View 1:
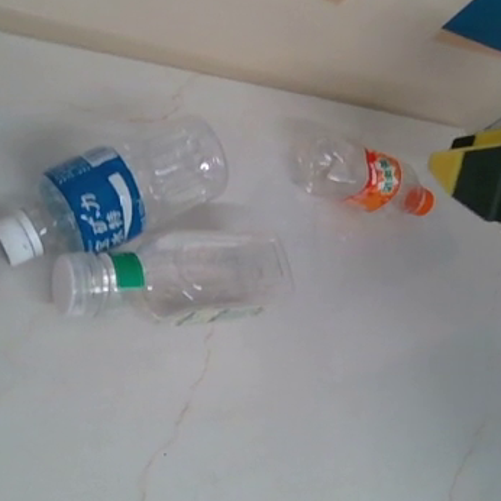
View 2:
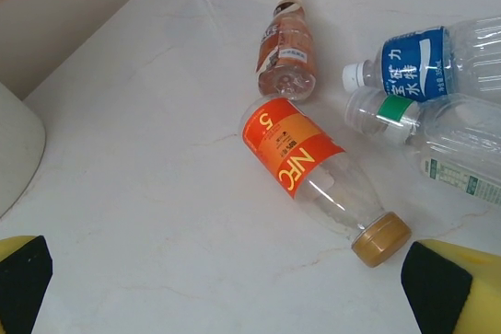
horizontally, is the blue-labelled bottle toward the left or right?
Right.
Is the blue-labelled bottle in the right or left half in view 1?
Left.
